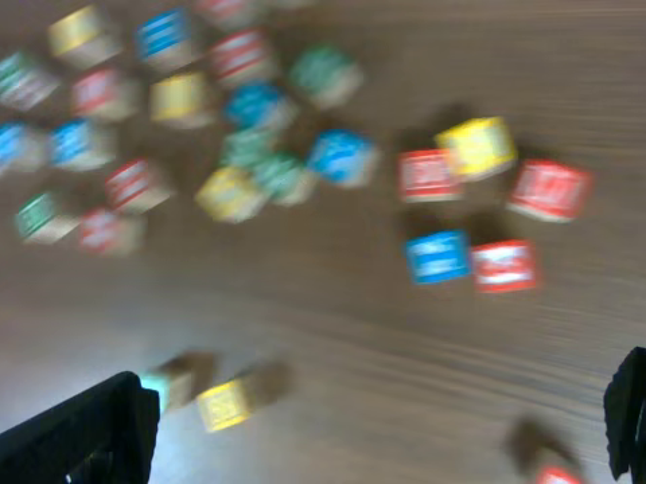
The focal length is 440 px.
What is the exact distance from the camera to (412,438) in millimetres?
314

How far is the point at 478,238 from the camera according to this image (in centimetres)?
30.5

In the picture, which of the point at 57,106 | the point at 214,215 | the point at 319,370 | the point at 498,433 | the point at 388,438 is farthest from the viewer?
the point at 57,106

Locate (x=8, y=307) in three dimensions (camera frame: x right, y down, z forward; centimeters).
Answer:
(-31.4, 6.5, 46.3)

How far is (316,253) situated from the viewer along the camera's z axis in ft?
1.145

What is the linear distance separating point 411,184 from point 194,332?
22.4cm

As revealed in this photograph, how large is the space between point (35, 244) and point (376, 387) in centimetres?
36.6

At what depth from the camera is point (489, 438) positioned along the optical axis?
0.295m

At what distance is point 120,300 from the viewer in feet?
1.360

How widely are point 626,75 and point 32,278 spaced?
21.39 inches

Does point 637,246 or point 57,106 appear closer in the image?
point 637,246

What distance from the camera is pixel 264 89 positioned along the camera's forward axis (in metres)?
0.338

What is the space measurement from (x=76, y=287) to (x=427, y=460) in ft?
1.157

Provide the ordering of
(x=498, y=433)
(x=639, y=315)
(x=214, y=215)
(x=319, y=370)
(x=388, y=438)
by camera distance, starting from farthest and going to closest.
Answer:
(x=214, y=215) > (x=319, y=370) > (x=388, y=438) > (x=498, y=433) > (x=639, y=315)

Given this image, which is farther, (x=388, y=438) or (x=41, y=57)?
(x=41, y=57)

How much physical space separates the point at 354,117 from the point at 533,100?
13.3 cm

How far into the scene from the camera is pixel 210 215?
0.386m

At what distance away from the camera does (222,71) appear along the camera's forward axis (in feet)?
1.284

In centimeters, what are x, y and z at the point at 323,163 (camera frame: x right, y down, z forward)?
(0.1, -5.7, 31.8)

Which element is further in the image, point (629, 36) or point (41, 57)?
point (41, 57)

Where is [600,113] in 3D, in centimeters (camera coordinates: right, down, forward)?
(19.0, -8.8, 28.1)

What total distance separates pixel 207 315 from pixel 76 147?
19.1cm

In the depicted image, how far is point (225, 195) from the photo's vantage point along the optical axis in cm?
34.6
